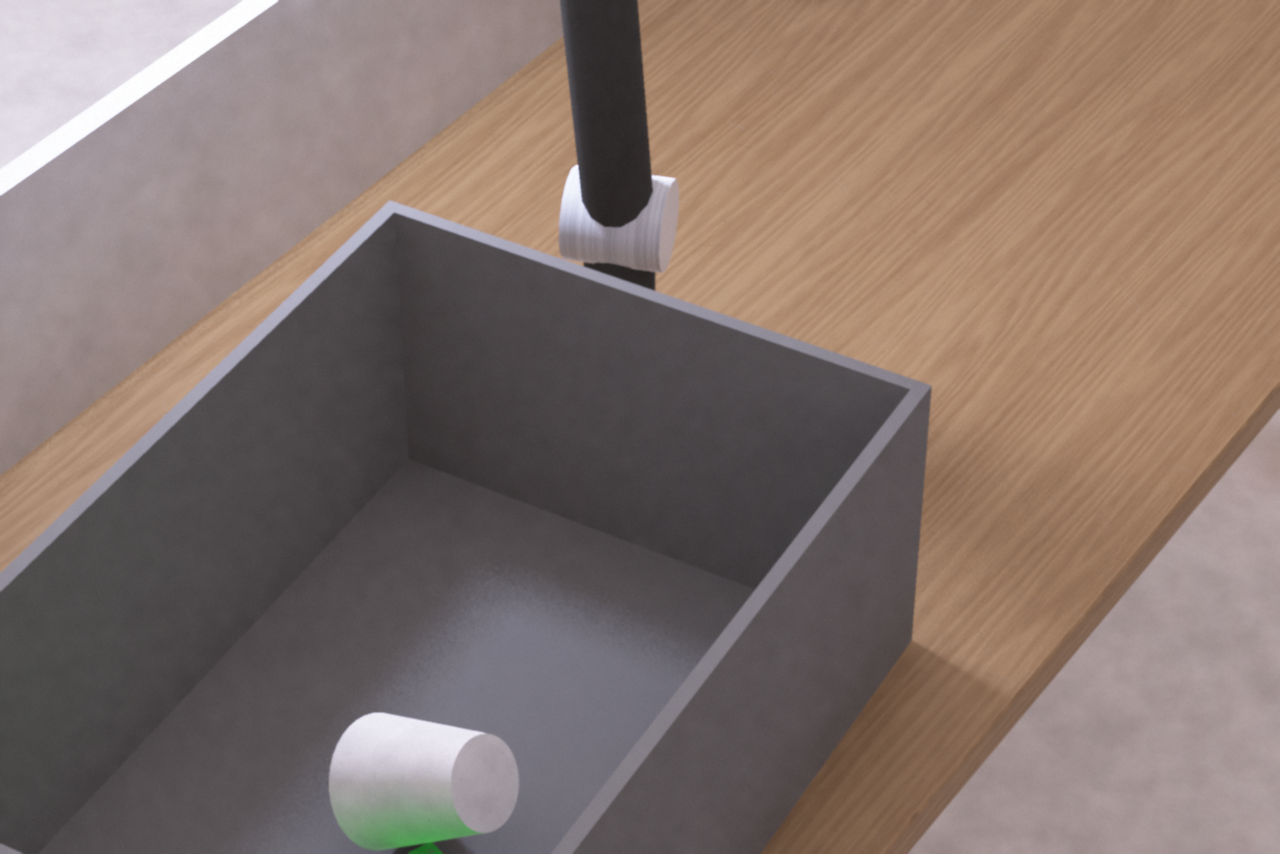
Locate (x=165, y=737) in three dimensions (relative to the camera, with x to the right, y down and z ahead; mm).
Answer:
(-306, 200, 2069)

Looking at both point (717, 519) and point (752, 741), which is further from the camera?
point (717, 519)

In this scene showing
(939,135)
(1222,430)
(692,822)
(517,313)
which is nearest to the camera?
(692,822)

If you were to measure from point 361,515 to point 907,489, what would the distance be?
1.372 feet

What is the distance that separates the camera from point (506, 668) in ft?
6.95

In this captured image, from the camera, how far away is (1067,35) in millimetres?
2704

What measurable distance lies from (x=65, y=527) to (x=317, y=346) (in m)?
0.27

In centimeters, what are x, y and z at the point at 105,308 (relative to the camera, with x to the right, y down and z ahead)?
(-38.3, -8.5, 230.1)

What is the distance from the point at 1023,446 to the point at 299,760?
1.915 feet

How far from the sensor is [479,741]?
192.8 centimetres

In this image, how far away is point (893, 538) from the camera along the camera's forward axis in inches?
80.07

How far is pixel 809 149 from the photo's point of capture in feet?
8.45

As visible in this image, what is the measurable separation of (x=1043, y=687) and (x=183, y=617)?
571 millimetres

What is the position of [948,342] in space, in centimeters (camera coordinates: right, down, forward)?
(22.9, -6.3, 238.7)

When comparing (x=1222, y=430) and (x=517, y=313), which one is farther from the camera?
(x=1222, y=430)

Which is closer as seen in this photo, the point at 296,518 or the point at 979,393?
the point at 296,518

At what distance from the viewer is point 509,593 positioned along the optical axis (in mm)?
2174

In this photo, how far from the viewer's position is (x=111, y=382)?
234.1 centimetres

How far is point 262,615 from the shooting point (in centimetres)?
215.6

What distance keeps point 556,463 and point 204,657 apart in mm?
279

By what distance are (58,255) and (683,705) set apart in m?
0.68

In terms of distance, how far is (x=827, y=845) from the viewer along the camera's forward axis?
2003 mm

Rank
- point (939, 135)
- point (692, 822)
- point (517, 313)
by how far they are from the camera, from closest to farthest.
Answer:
point (692, 822), point (517, 313), point (939, 135)
